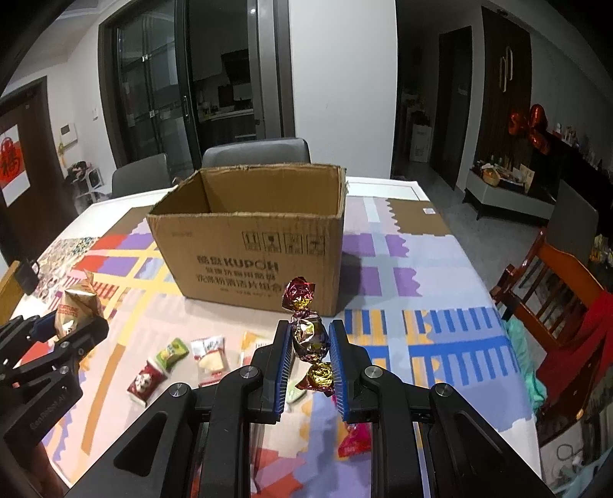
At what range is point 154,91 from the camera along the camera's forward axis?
3.654 feet

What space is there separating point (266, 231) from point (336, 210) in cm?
16.7

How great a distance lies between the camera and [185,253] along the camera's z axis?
0.26 m

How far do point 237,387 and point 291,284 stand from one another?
0.239 ft

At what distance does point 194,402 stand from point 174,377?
24.6cm

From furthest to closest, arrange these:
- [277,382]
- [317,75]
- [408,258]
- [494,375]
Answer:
[317,75] > [408,258] > [494,375] > [277,382]

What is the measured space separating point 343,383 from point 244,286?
23.5 cm

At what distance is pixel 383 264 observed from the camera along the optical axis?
1.252ft

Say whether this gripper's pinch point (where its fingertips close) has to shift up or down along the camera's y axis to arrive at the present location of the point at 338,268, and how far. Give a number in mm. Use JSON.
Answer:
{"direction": "up", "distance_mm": 32}

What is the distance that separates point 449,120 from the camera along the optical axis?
2.25m

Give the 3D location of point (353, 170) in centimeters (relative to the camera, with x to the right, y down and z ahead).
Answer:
(27.8, -59.4, 140.8)

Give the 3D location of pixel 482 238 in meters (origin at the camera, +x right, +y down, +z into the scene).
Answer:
(1.513, -0.228, 1.671)

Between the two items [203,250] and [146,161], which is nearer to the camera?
[203,250]

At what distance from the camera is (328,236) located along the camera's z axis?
8.49 inches

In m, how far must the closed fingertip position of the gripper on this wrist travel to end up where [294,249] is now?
0.12

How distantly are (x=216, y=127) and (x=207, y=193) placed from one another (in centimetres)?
348.7

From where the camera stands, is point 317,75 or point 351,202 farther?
point 317,75

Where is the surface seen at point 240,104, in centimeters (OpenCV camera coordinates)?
(-109.3, -249.9, 298.1)

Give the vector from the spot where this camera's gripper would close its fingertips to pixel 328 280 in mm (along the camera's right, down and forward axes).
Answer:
(19, -18, 126)

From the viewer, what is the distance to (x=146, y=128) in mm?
1322

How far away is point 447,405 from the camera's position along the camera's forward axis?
0.173 feet

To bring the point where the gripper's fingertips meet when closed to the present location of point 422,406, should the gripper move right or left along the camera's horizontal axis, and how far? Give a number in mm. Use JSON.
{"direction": "right", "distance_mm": 34}

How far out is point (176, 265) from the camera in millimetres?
282

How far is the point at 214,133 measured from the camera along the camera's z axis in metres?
3.03

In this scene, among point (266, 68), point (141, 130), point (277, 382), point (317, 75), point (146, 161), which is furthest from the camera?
point (141, 130)

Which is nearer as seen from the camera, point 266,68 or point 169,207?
point 169,207

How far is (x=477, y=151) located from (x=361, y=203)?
2.23m
